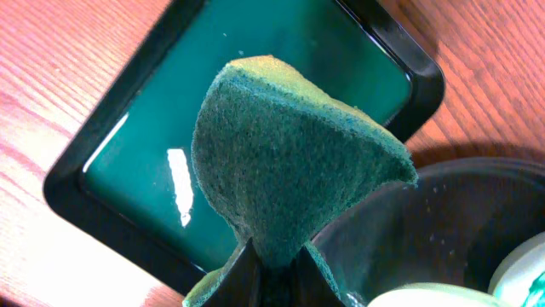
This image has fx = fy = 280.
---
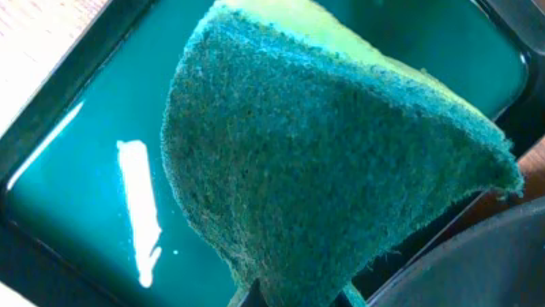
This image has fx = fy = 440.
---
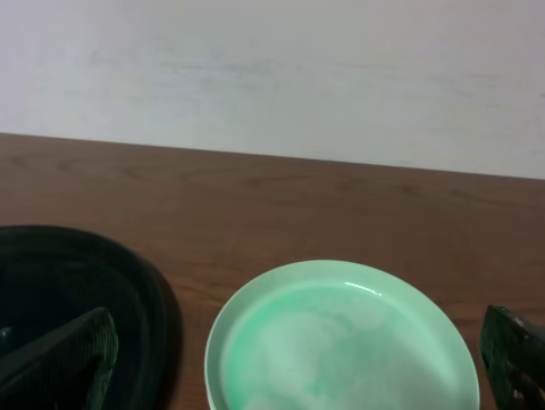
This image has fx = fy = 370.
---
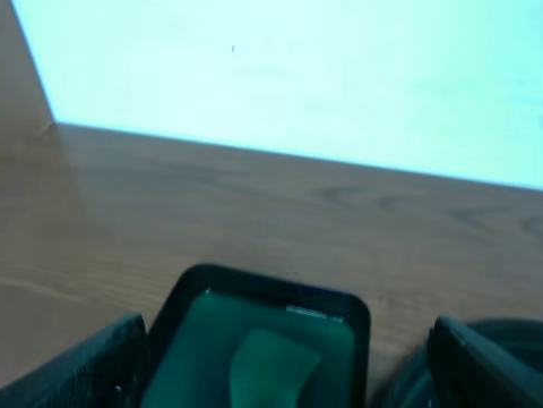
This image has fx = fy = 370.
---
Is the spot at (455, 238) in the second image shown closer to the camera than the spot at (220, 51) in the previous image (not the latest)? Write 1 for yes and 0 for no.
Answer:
1
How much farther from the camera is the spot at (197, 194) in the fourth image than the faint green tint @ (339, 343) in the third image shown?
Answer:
242 mm
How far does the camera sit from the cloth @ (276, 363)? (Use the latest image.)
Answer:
309 mm
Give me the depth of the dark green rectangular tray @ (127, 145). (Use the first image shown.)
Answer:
237 mm
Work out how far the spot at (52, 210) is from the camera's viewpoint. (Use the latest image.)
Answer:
502 mm
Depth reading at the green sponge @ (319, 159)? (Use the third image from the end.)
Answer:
75 mm
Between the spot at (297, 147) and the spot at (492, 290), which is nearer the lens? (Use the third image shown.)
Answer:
The spot at (492, 290)
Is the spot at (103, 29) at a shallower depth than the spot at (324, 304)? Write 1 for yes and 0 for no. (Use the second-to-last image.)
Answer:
0
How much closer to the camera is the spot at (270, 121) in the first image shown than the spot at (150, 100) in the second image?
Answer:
165 mm
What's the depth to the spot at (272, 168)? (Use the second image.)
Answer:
78 mm
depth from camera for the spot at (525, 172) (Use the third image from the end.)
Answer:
254 mm
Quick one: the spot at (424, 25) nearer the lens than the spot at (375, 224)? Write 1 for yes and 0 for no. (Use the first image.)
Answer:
1
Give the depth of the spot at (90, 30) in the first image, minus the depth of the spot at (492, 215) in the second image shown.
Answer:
-42 mm
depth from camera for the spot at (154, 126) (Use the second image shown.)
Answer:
243 mm
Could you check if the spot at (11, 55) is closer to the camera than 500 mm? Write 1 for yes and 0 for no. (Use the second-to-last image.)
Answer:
0
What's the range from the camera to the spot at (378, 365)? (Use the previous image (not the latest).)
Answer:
276 mm
